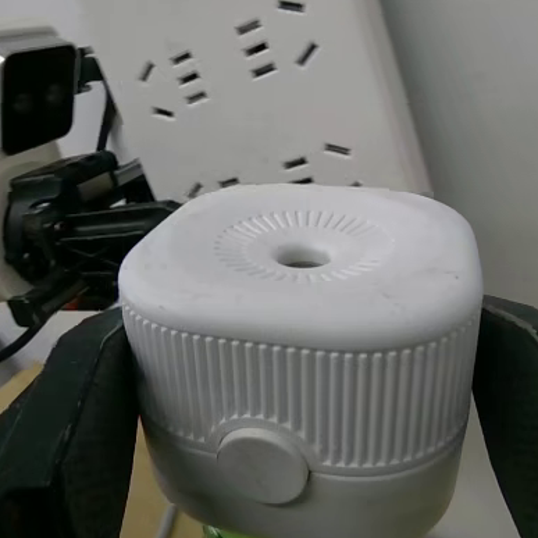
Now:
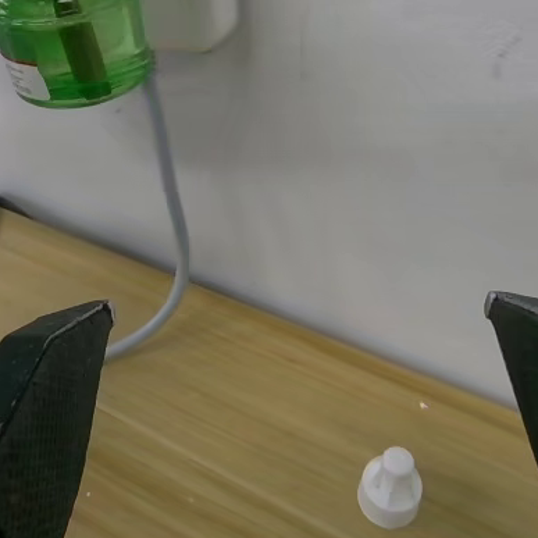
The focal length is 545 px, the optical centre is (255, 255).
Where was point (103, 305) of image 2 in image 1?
on the gripper
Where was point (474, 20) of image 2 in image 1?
out of view
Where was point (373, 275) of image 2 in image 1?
out of view
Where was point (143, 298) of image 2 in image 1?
out of view
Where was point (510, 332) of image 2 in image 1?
on the gripper
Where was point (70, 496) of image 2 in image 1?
on the gripper
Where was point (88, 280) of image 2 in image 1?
hidden
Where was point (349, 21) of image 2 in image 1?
out of view
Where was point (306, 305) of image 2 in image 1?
out of view
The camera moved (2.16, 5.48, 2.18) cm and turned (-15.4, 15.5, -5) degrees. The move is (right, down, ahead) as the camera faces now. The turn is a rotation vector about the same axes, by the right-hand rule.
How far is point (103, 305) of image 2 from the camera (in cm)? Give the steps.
Match in image 1: it moves with the camera, so can't triangulate
Depth ≈ 9.7 cm
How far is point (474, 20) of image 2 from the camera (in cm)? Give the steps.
Match in image 1: out of view, so can't triangulate
Depth ≈ 18.3 cm
